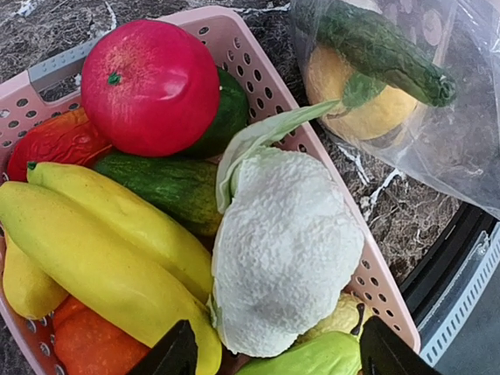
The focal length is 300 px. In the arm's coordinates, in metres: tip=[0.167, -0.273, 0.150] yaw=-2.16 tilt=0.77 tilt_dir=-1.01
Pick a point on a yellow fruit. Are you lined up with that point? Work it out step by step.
Yellow fruit: at (125, 287)
Going straight down, the gripper lands at: (249, 315)
Offset right in the picture ≈ -0.054 m
Offset up in the picture ≈ 0.012 m
Picture right, in the arm's axes = (cos(yaw), sin(yaw)) = (cos(-2.16), sin(-2.16)) = (-0.556, -0.831)
Picture up, in the arm's axes = (-sin(yaw), cos(yaw)) = (0.831, -0.556)
Move = offset right × picture right + offset up × picture up = -0.054 × (-0.556, -0.831) + 0.012 × (0.831, -0.556) = (0.040, 0.038) m
Goal = tip + move = (0.167, -0.273) + (0.040, 0.038) = (0.207, -0.235) m
Length of the move = √(0.040² + 0.038²) = 0.055 m
Lined up (within 0.02 m)? 0.055 ≥ 0.02, so no
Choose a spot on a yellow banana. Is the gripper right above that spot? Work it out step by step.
Yellow banana: at (138, 221)
Going straight down, the gripper lands at: (249, 315)
Offset right in the picture ≈ -0.051 m
Offset up in the picture ≈ 0.042 m
Picture right, in the arm's axes = (cos(yaw), sin(yaw)) = (cos(-2.16), sin(-2.16)) = (-0.556, -0.831)
Picture up, in the arm's axes = (-sin(yaw), cos(yaw)) = (0.831, -0.556)
Move = offset right × picture right + offset up × picture up = -0.051 × (-0.556, -0.831) + 0.042 × (0.831, -0.556) = (0.063, 0.019) m
Goal = tip + move = (0.167, -0.273) + (0.063, 0.019) = (0.230, -0.254) m
Length of the move = √(0.063² + 0.019²) = 0.066 m
Lined up (within 0.02 m)? 0.066 ≥ 0.02, so no
